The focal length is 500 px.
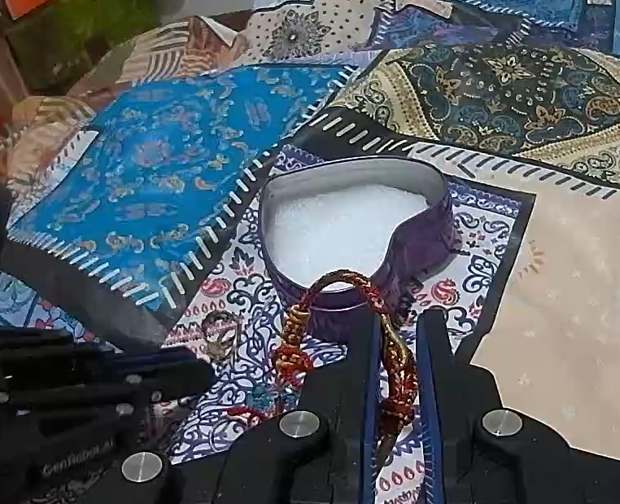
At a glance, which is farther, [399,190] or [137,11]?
[137,11]

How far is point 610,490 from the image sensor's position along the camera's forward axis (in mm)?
61

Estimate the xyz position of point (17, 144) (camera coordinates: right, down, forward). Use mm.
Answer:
(-626, -205, 918)

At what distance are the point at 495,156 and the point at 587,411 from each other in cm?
17.5

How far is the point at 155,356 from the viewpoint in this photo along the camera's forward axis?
0.785 ft

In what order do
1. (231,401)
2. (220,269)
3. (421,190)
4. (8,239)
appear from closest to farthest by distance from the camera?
1. (231,401)
2. (421,190)
3. (220,269)
4. (8,239)

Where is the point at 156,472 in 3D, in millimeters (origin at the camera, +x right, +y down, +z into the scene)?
(-25, 34, 71)

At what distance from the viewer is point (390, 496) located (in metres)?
0.17

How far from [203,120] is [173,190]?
0.318 feet

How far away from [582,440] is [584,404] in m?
0.02

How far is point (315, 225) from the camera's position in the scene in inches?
10.31

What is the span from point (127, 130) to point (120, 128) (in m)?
0.01

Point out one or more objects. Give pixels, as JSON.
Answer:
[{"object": "cord bracelet", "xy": [385, 315]}]

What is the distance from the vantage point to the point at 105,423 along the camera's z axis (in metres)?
0.17

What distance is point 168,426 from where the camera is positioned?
223 millimetres

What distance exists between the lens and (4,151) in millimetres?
903

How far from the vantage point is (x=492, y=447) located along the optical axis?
0.241ft

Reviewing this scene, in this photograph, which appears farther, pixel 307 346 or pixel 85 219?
pixel 85 219
